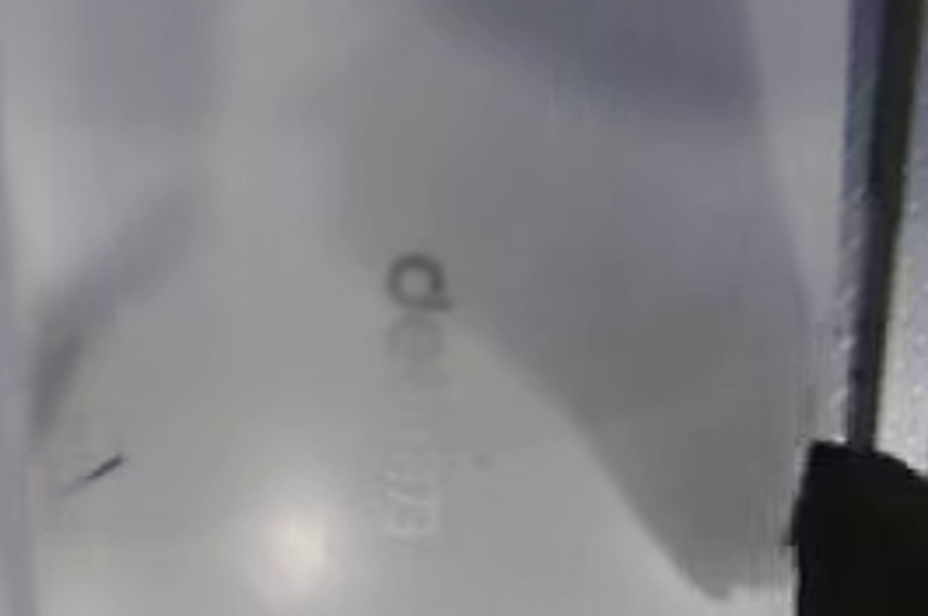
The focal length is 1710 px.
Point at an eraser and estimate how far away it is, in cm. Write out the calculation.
Position in the image: (418, 201)
Edges: (12, 227), (835, 227)
Apparent span = 835 - 12 = 823 px
Actual span ≈ 6.4 cm
Distance from the camera = focal length × actual span / apparent span = 1710 × 6.4 / 823 = 13.3 cm
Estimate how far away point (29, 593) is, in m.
0.181
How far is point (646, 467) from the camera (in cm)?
13.8
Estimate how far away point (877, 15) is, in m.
0.158
